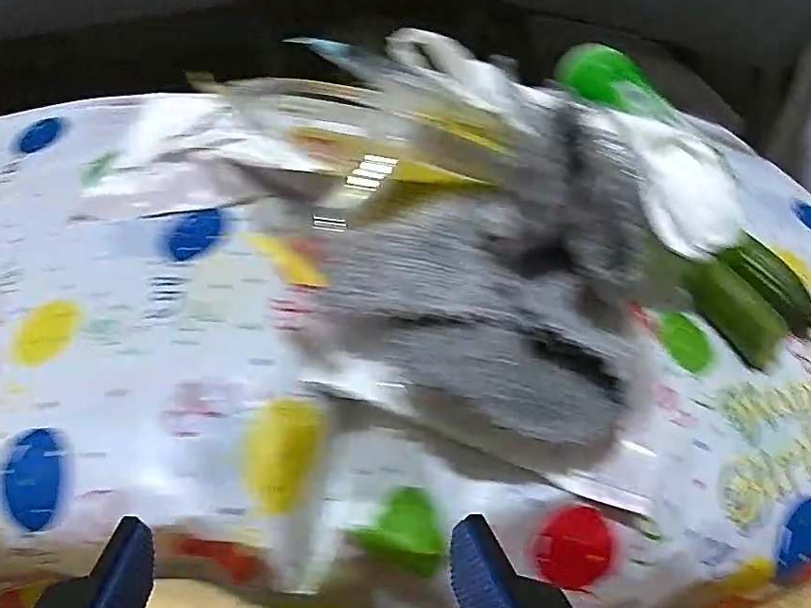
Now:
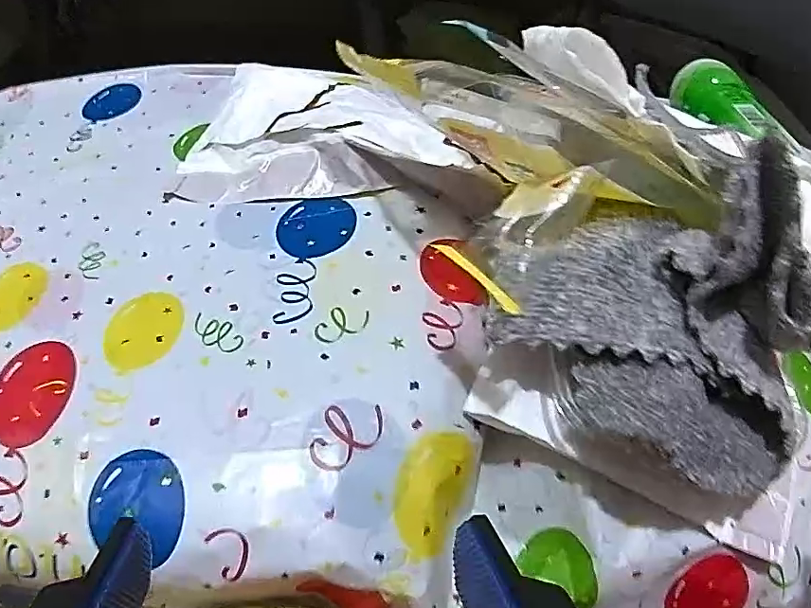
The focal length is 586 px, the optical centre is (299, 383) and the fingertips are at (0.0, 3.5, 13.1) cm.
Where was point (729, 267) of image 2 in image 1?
[537, 228]
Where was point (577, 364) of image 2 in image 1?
[395, 329]
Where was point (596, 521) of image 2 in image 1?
[439, 477]
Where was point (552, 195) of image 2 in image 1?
[351, 180]
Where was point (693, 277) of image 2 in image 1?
[505, 241]
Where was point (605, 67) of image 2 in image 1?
[452, 63]
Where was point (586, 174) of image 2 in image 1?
[396, 160]
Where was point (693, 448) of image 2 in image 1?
[518, 400]
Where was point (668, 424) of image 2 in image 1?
[489, 379]
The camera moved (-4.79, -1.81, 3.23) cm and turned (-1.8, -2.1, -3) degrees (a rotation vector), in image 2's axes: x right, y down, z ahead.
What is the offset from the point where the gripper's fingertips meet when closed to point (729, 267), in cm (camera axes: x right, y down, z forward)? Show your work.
In image 1: (537, 228)
Lens distortion: too large to triangulate
Depth by eye ≈ 14.5 cm
Right of the camera ≈ 13.5 cm
Down from the camera ≈ -3.6 cm
Offset = (right, down, depth) − fingertips = (13.5, -3.6, 14.5) − (0.0, 3.5, 13.1) = (13.5, -7.1, 1.4) cm
Between the fingers? no
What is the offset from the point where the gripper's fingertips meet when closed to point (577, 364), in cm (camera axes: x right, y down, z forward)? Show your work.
In image 1: (395, 329)
Lens distortion: too large to triangulate
Depth by eye ≈ 18.0 cm
Right of the camera ≈ 9.3 cm
Down from the camera ≈ -0.6 cm
Offset = (right, down, depth) − fingertips = (9.3, -0.6, 18.0) − (0.0, 3.5, 13.1) = (9.3, -4.1, 4.9) cm
Between the fingers? no
